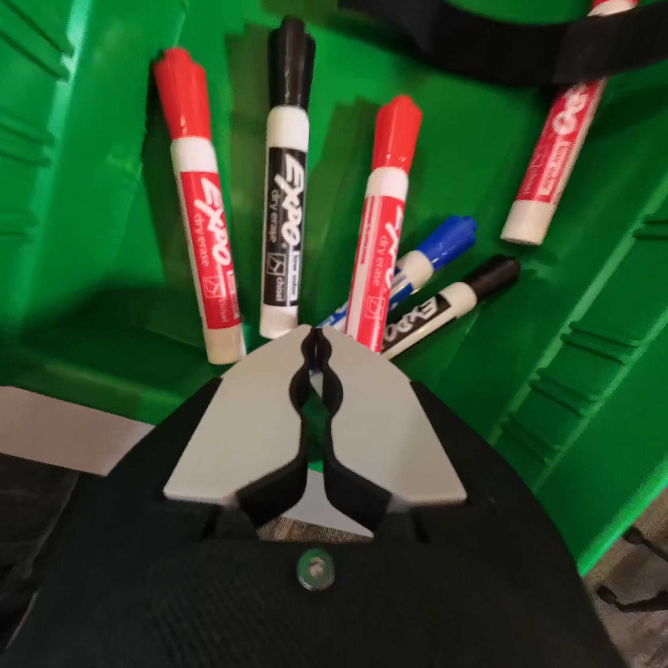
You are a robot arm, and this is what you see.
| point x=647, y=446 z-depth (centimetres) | 10.8 |
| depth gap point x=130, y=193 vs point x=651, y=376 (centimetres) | 2.1 |
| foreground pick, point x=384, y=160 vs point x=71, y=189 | point x=71, y=189 |
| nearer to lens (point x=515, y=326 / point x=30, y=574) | point x=515, y=326 |
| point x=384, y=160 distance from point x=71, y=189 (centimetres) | 11.2 |
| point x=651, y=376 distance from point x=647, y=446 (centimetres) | 2.3 |
